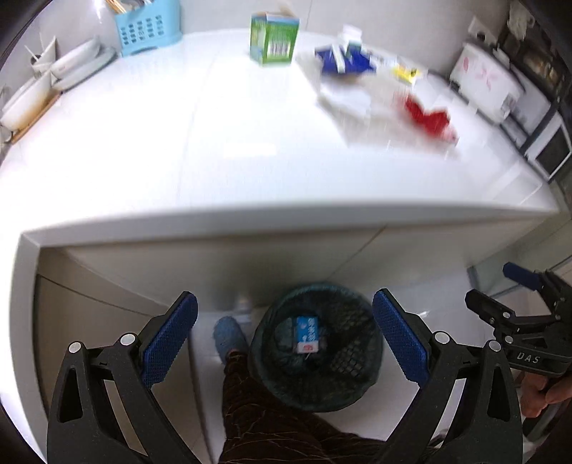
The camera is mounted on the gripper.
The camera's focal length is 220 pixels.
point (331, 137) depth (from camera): 7 inches
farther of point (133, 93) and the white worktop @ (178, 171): point (133, 93)
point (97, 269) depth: 10 inches
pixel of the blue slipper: (227, 336)
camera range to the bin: 18 inches
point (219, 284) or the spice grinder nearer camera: can't see any spice grinder
